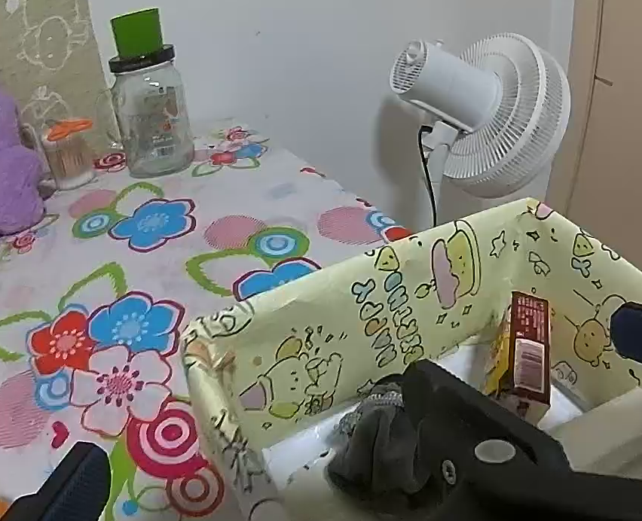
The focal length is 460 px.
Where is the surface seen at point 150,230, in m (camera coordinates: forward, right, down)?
(0.401, -0.153, -0.030)

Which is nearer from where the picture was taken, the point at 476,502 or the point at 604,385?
the point at 476,502

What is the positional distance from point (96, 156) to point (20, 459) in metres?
0.437

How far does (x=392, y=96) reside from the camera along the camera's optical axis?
804mm

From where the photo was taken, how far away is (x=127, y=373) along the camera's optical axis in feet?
0.871

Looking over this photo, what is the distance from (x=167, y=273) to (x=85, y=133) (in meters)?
0.261

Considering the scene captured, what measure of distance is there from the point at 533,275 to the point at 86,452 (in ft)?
0.747

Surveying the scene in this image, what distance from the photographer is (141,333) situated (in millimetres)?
294

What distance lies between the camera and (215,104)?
2.077 ft

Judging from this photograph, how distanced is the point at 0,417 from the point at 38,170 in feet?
0.996

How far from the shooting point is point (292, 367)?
0.188 m

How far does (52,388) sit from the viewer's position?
255 mm

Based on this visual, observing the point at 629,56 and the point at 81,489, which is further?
the point at 629,56

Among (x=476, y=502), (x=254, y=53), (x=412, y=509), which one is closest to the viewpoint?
(x=476, y=502)

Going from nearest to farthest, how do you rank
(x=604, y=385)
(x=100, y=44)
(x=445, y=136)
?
(x=604, y=385)
(x=100, y=44)
(x=445, y=136)

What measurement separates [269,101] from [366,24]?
0.214 m

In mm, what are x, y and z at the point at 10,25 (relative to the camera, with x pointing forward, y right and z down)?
(418, -363, -302)

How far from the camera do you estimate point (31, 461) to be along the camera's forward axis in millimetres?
211

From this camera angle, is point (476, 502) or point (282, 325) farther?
point (282, 325)

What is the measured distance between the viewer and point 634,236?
3.202 ft

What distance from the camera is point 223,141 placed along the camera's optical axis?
563 millimetres

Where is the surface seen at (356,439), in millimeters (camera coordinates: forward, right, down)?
(171, 15, 69)

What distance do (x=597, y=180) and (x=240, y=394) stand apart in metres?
1.165
